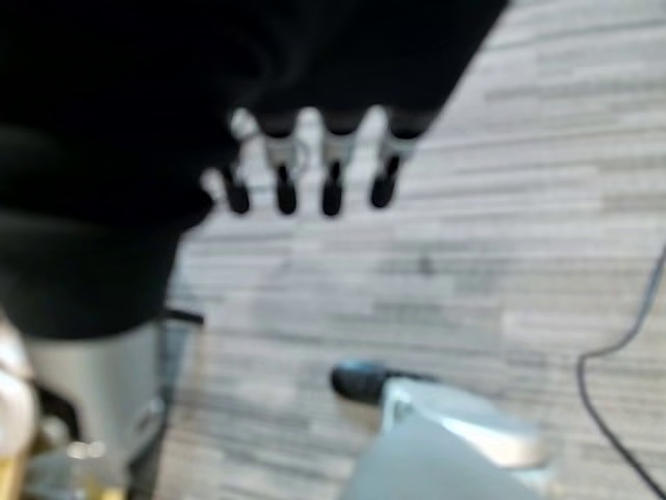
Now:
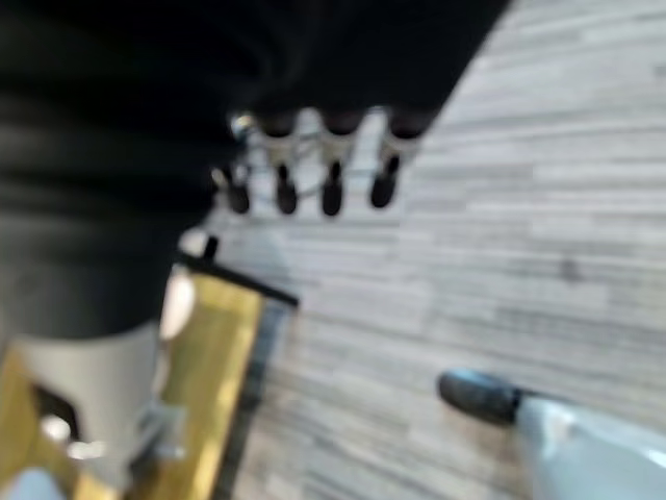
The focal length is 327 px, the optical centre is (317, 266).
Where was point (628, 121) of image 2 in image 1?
[462, 138]
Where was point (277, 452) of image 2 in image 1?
[190, 472]
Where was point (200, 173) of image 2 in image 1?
on the gripper
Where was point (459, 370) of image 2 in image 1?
[346, 362]
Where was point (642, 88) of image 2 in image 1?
[472, 110]
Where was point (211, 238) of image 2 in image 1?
hidden
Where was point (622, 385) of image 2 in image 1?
[469, 357]
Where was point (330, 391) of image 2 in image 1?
[237, 402]
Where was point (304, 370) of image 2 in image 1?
[212, 386]
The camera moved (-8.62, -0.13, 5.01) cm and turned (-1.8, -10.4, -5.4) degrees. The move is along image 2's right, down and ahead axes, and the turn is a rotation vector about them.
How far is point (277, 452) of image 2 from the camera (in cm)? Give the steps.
Same point in image 1: (190, 472)
Lens distortion: small
Without the rotation = (190, 472) rotated by (1.8, 10.4, 5.4) degrees = (239, 438)
Disparity in x = 239 - 277 = -38 px
Pixels from centre = 239 - 317 = -78 px
Depth = (focal length * move right - pixels from centre * move ahead) / disparity = (327 * (-8.62) - (-78) * 5.01) / (-38) = (-2818.74 - (-390.78)) / (-38) = -2427.96 / (-38) = 63.9 cm
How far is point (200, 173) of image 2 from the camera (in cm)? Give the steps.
Same point in image 1: it moves with the camera, so can't triangulate
Estimated depth: about 7.0 cm
